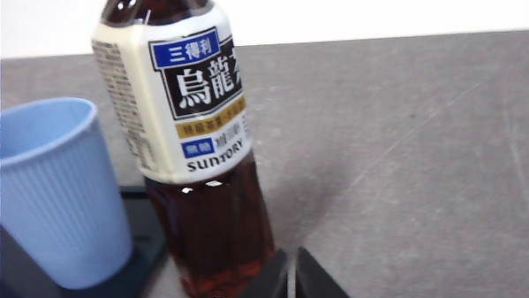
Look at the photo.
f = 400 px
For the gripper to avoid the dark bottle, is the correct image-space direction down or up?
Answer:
down
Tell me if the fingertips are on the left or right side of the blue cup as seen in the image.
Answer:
right
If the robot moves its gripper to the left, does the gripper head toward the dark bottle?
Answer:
yes
